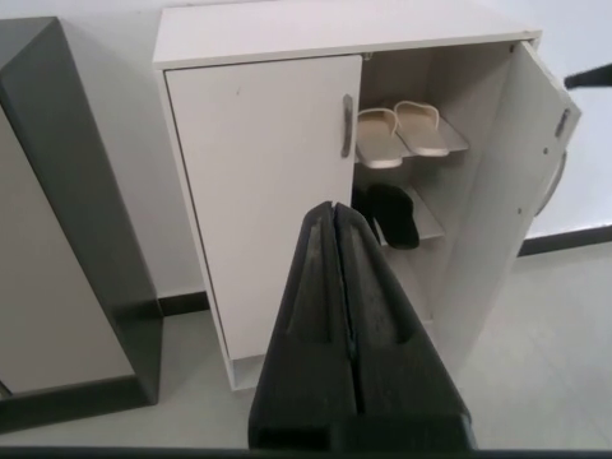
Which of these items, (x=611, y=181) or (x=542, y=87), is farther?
(x=611, y=181)

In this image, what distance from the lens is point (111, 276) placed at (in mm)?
787

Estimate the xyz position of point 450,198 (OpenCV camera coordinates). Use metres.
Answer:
(0.293, -0.064, 0.861)

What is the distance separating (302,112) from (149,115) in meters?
0.40

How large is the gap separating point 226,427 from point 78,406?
1.129 feet

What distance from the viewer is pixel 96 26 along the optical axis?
714mm

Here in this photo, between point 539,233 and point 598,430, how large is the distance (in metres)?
0.60

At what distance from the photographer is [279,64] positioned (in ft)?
1.72

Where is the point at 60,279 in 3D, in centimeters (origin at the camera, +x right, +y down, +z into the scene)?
(-39.8, 8.1, 67.4)

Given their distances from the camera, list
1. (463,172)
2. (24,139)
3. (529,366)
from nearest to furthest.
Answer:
(24,139)
(463,172)
(529,366)

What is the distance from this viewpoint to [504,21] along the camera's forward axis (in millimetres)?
619

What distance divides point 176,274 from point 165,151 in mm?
384

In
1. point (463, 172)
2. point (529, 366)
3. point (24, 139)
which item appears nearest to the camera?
point (24, 139)

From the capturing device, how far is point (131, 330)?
86.8 cm

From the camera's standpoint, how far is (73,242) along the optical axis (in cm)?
63.4

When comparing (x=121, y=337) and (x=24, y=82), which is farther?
(x=121, y=337)

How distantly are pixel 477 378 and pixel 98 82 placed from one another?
1.08 metres

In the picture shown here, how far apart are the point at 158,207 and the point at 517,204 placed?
29.00 inches

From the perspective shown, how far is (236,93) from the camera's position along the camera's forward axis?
1.757ft

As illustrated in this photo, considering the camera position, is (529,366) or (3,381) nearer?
(3,381)

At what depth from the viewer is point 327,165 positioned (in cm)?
63.7

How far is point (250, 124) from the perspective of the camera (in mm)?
567

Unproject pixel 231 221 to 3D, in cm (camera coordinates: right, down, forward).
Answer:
(-11.9, -1.4, 66.8)
